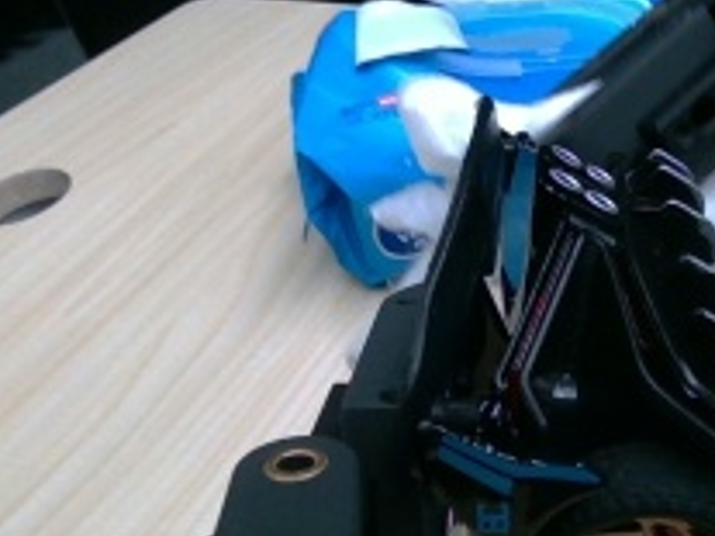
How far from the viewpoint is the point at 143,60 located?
524 mm

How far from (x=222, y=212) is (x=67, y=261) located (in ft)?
0.228

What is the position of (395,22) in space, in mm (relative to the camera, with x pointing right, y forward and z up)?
(16, 299, 96)

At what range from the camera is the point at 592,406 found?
74 mm

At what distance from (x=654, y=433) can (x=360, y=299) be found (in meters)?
0.233

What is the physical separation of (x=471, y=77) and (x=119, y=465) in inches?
7.15

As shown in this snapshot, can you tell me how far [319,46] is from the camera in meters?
0.314

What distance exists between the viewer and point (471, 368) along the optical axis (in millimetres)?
87

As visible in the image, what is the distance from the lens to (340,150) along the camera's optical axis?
27.2 cm

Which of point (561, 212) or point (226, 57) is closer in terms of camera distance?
point (561, 212)

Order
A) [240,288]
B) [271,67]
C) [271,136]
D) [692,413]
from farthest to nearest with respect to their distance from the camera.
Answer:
[271,67] > [271,136] > [240,288] > [692,413]

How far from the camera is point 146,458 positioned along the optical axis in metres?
0.267

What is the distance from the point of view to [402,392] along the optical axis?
3.07 inches

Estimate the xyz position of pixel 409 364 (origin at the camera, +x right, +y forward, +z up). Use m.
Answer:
(0.006, 0.082, -0.011)

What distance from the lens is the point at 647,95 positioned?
11.6 cm

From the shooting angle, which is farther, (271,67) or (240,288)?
(271,67)

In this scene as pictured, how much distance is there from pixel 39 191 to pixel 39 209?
16 millimetres
